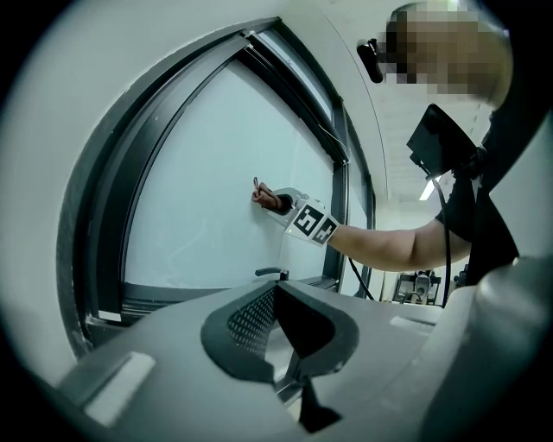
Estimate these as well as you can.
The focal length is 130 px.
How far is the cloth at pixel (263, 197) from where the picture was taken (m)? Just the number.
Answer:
0.324
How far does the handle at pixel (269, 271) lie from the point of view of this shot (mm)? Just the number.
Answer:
351
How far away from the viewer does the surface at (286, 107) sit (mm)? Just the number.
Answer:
476
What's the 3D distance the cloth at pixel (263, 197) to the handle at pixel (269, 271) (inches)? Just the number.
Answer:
8.1
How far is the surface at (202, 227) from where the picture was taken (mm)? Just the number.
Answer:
263
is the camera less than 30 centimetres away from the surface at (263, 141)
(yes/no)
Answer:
no
